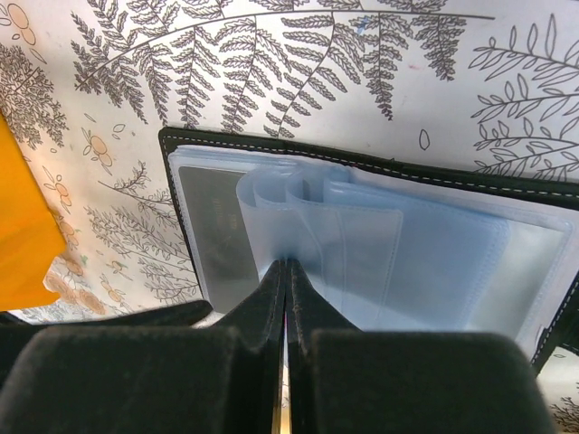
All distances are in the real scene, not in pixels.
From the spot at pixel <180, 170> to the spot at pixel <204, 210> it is 2.0 cm.
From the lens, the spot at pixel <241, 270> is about 16.7 cm away.
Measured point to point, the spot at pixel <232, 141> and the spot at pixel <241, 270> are 6.2 cm apart.
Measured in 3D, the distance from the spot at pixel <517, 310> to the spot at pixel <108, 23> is 17.9 cm.
